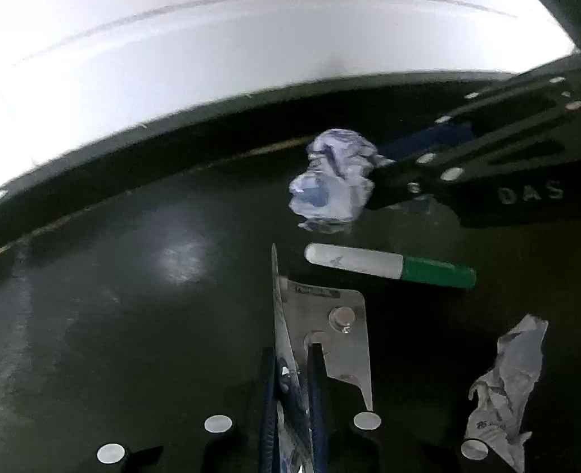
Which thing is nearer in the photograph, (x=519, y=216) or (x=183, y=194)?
(x=519, y=216)

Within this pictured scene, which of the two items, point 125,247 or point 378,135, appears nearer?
point 125,247

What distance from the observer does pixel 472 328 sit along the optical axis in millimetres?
176

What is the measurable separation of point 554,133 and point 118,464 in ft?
0.46

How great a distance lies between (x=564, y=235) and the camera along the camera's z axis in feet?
0.75

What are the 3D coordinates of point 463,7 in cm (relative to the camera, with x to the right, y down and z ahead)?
(15.3, -21.0, 23.1)

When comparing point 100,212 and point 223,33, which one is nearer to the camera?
point 223,33

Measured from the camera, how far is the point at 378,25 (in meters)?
0.23

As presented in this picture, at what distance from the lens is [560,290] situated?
0.19 meters

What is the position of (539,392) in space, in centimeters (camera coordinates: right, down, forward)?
(15.0, 8.8, 15.1)

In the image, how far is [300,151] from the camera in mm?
257

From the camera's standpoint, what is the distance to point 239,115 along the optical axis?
0.23 meters

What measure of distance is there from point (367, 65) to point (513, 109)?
15.7cm

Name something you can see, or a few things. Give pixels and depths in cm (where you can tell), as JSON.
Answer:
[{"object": "blister pack", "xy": [303, 468]}, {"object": "white backsplash", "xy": [172, 52], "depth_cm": 18.4}, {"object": "green-capped marker", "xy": [389, 265], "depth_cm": 17.3}, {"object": "dark countertop", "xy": [60, 328], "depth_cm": 16.4}]

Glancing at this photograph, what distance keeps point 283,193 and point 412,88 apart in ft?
0.51

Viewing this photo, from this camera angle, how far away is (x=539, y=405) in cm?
14.6

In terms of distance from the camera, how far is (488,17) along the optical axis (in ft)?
0.81

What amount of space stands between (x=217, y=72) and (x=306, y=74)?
0.07m
